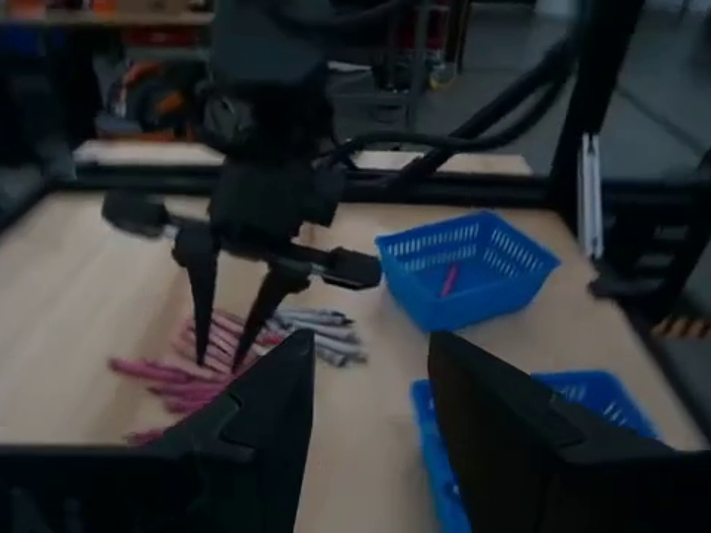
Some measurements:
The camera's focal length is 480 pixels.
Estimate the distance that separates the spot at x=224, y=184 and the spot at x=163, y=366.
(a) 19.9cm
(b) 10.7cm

a

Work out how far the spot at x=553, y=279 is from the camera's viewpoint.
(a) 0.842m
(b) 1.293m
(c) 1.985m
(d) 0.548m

d

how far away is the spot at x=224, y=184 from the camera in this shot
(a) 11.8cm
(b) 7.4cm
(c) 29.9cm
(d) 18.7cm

c

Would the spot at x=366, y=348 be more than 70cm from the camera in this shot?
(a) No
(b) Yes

a

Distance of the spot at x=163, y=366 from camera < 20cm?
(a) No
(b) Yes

a

